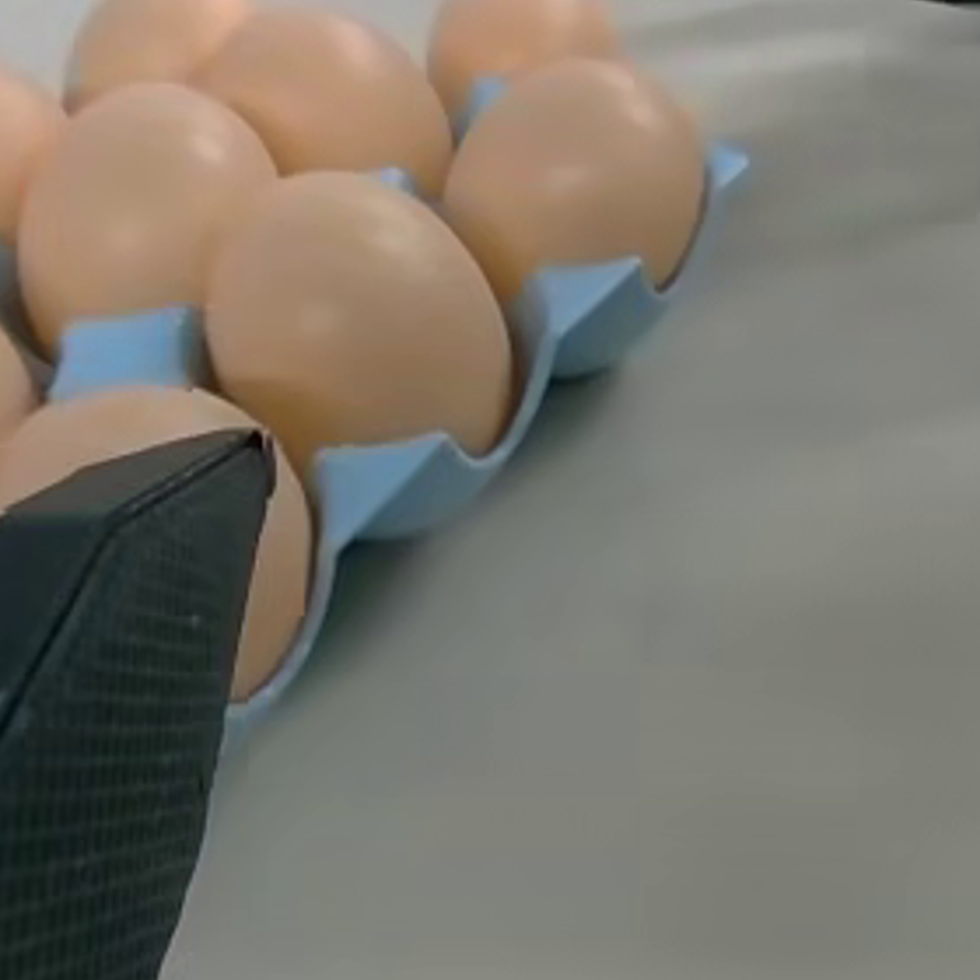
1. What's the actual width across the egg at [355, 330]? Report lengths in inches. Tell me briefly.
From the image, the width of the egg at [355, 330] is estimated at 1.6 inches.
